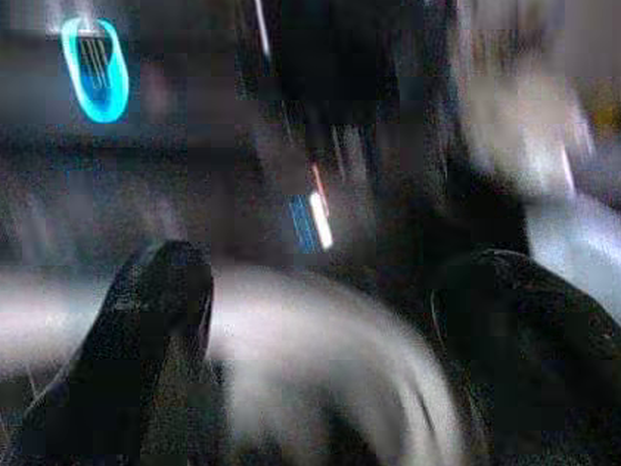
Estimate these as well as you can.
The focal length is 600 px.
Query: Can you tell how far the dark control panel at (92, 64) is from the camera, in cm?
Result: 36.0 centimeters
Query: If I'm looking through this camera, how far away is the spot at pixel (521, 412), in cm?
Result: 7.7 centimeters
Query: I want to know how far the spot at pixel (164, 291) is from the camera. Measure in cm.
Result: 7.9 centimeters
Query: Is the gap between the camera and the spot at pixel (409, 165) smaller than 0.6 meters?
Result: Yes
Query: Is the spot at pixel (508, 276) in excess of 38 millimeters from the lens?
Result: Yes
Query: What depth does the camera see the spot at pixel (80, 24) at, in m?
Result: 0.350 meters
